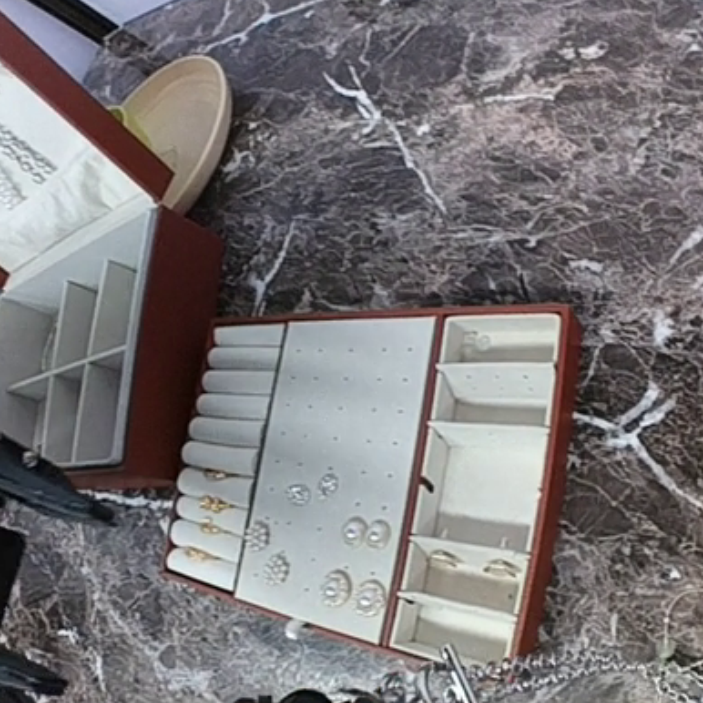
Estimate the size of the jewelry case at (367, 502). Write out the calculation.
Real size ≈ 15.1 cm
Endpoints: (348, 638), (394, 312)
Size in the image = √((394 - 348)² + (638 - 312)²) = 329 px
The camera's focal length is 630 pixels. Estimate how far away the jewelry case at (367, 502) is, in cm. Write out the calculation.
Distance from the camera = focal length · real size / size in the image = 630 · 15.1 / 329 = 28.9 cm
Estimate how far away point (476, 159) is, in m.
0.307
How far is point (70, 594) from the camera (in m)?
0.443
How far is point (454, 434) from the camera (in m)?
0.264
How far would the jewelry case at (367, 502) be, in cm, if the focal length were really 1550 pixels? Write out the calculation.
Distance from the camera = focal length · real size / size in the image = 1550 · 15.1 / 329 = 71.1 cm
